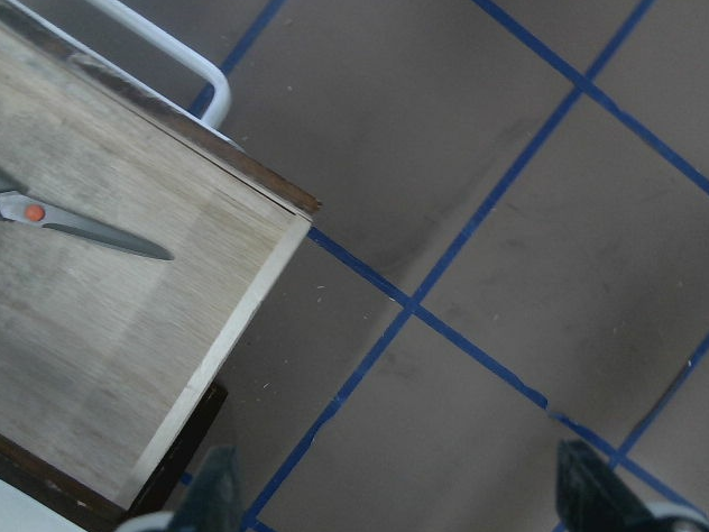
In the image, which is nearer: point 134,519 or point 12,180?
point 134,519

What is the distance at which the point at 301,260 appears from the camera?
1.448 feet

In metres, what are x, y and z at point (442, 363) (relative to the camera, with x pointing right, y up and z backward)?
(0.077, -0.085, -0.456)

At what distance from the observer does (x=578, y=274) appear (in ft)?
1.493

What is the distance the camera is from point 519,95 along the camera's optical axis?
1.437 feet

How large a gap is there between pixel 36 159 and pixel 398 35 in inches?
11.23

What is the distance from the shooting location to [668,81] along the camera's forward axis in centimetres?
44.2

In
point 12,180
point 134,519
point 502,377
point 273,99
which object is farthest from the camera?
point 502,377

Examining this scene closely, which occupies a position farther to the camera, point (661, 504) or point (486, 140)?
point (661, 504)

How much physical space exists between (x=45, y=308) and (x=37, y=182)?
0.246 ft

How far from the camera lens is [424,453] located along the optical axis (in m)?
0.463

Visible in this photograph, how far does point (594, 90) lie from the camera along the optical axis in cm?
44.0

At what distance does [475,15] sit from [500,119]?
3.44 inches

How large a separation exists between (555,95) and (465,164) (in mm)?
96

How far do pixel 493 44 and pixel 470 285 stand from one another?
203 mm

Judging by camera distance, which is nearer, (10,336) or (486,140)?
(10,336)

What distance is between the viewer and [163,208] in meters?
0.316

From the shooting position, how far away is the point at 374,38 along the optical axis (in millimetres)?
428

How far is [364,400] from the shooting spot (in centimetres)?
45.5

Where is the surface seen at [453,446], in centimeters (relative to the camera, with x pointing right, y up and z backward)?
(8.8, -16.1, -46.4)

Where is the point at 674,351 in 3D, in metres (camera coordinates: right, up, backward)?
(0.288, -0.077, -0.466)

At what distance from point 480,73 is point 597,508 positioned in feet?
1.264

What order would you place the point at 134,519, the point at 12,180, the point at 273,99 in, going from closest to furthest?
the point at 134,519
the point at 12,180
the point at 273,99
